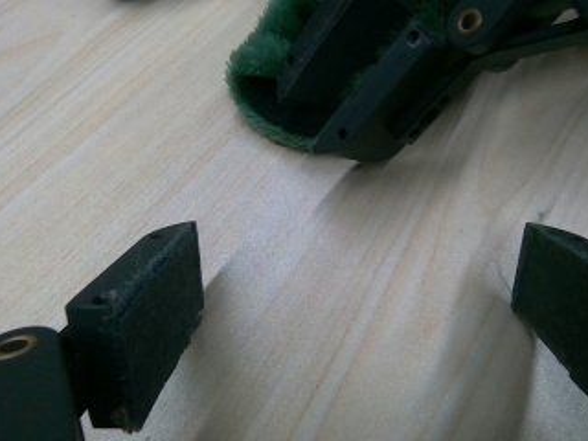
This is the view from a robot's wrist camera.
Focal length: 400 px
Distance of the spot at [348, 168] from the lens?
Answer:
12.2 cm.
Can you tell if the spot at [76, 151] is closer to the camera than the spot at [335, 399]?
Answer:
no
The spot at [133, 285] and the spot at [353, 158]: which one is nearer to the camera?
Answer:
The nearer one is the spot at [133, 285].
